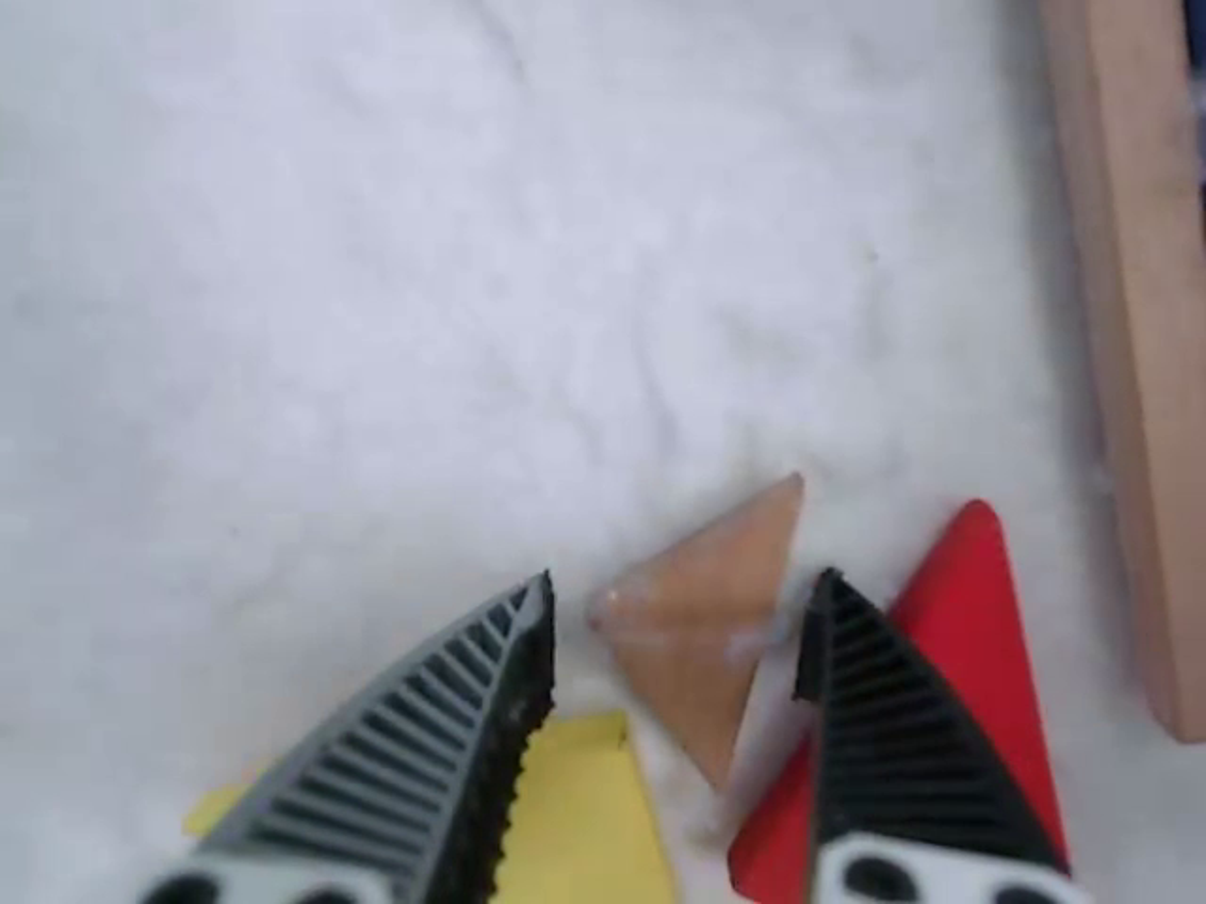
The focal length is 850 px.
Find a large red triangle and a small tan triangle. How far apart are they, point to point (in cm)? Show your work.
Large red triangle: pixel (956, 611), depth: about 11.5 cm
Small tan triangle: pixel (681, 613), depth: about 12.0 cm
Offset in the image plane: about 3.6 cm
Depth offset = 12.0 - 11.5 = 0.5 cm
Straight-line distance = sqrt(offset in the image plane^2 + depth offset^2) = sqrt(3.6^2 + 0.5^2) = 3.6 cm
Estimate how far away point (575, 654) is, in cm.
12.8
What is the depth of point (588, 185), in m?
0.108
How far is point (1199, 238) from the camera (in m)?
0.097
